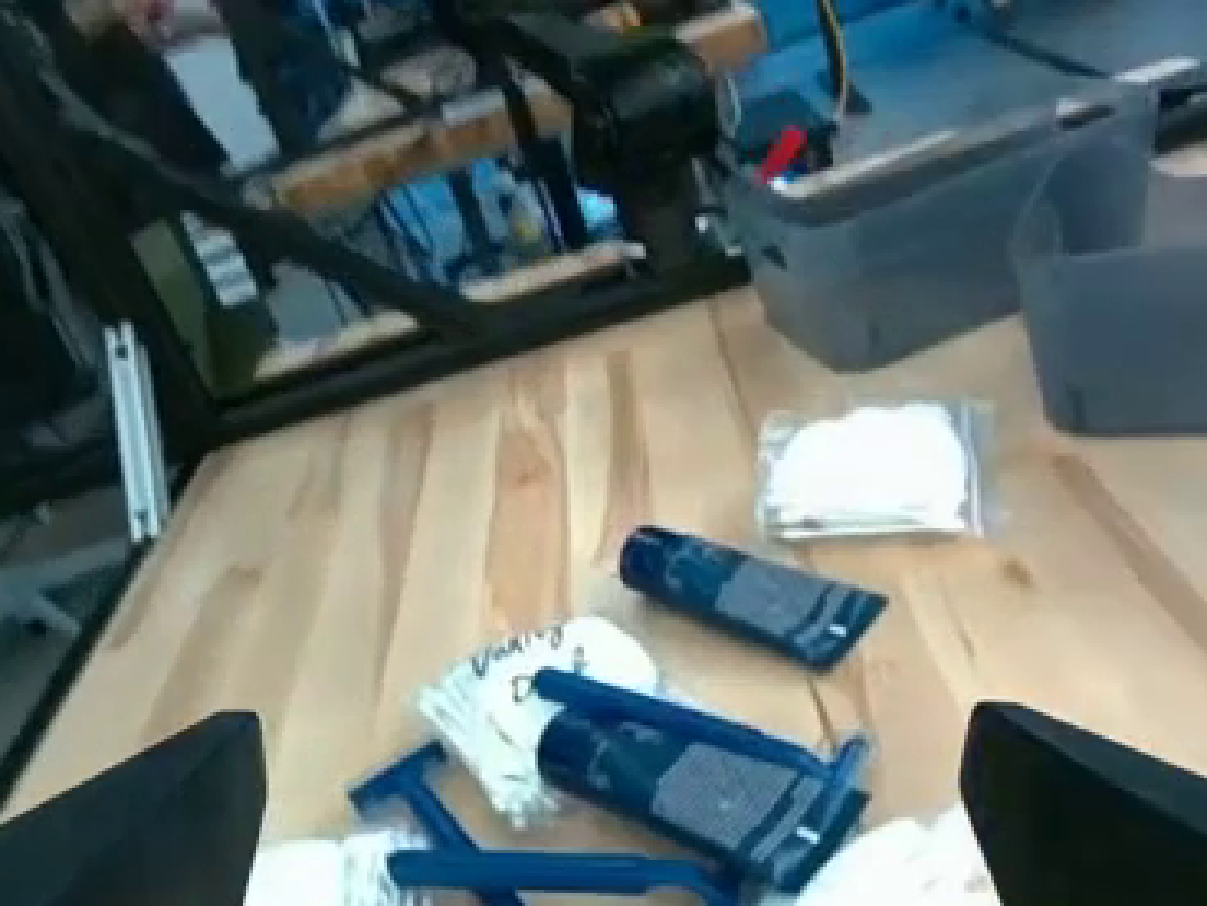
If the photo were flipped horizontally, which side would the white packet located at (867, 474) be on, right or left?
left
Suppose a half-photo thumbnail must include the white packet located at (867, 474). Which half, left or right, should it show?
right
